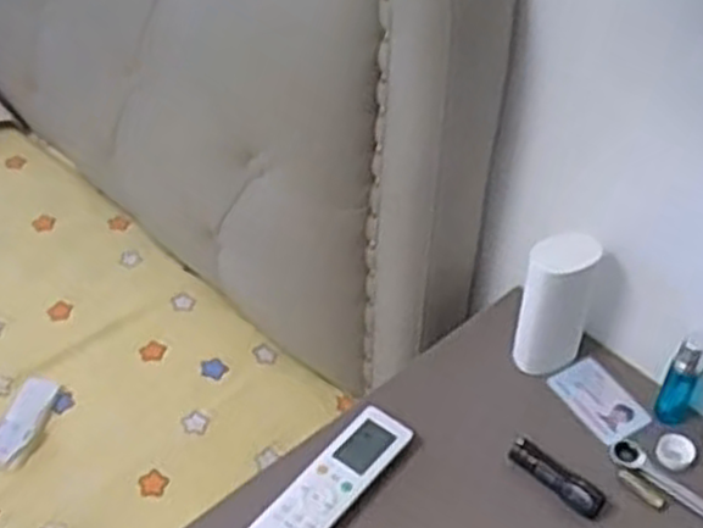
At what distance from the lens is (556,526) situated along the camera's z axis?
2.556ft

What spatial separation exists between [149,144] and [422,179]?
411mm

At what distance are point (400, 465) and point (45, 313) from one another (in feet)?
1.97

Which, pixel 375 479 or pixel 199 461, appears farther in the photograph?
pixel 199 461

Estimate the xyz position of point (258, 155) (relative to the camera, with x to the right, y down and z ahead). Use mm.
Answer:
(-94, -111, 979)

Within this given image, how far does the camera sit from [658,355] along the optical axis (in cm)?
87.6

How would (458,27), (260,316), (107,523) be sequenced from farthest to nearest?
(260,316), (107,523), (458,27)

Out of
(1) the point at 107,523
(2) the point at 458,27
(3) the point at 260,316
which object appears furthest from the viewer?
(3) the point at 260,316

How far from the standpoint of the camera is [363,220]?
975 mm

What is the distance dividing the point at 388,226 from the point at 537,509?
1.021ft

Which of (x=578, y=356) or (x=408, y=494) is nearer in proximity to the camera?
(x=408, y=494)

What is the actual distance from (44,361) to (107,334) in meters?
0.08

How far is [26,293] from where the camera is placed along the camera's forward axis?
1236 millimetres

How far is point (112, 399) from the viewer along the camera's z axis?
44.24 inches

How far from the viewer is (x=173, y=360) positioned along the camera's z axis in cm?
116.2

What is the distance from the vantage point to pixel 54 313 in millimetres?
1219

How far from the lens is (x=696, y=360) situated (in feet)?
2.65

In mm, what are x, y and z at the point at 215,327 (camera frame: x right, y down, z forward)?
(-171, 80, 1204)

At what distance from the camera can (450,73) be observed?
783 mm

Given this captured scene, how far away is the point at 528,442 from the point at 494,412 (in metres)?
0.04

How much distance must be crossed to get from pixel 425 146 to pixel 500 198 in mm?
132

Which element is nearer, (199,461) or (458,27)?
(458,27)

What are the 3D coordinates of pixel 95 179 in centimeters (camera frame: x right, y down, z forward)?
(-36.1, -11.9, 135.8)
